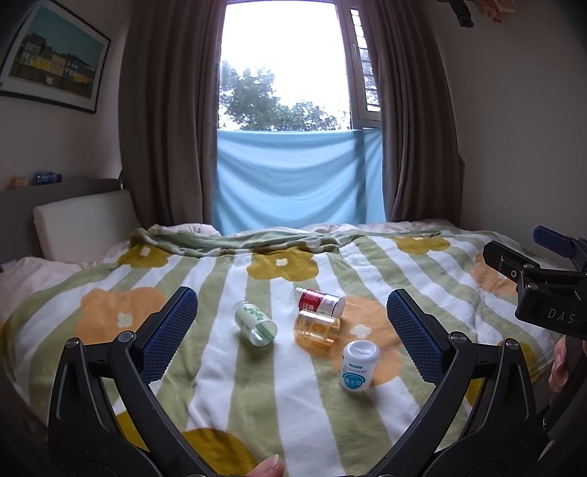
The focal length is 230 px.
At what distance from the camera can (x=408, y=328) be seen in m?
0.084

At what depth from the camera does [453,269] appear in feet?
1.982

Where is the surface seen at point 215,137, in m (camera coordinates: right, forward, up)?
(-0.415, 1.104, 0.472)

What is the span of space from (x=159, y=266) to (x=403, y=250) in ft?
2.840

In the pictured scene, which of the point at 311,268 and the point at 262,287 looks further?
the point at 311,268

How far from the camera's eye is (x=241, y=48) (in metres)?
1.110

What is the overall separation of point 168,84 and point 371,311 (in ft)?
4.435

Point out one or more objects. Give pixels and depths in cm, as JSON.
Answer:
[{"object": "red-labelled cup", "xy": [320, 302], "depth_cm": 48.0}, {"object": "green-printed cup", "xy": [256, 323], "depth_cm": 40.1}, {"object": "white cup", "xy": [360, 365], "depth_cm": 27.6}, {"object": "blanket", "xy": [257, 404], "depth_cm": 26.1}, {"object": "amber cup", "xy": [317, 327], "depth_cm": 39.9}]

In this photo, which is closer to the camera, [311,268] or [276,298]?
[276,298]

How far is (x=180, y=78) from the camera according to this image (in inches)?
35.67

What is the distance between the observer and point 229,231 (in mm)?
1348

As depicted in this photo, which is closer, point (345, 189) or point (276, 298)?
point (276, 298)

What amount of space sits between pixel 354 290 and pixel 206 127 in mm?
1029

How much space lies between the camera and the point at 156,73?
87.8 centimetres

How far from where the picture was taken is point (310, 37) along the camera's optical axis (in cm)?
115.0

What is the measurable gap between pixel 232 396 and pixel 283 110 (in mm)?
1382

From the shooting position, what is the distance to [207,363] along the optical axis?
343 mm

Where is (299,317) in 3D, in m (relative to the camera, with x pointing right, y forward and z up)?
(0.012, 0.430, -0.186)
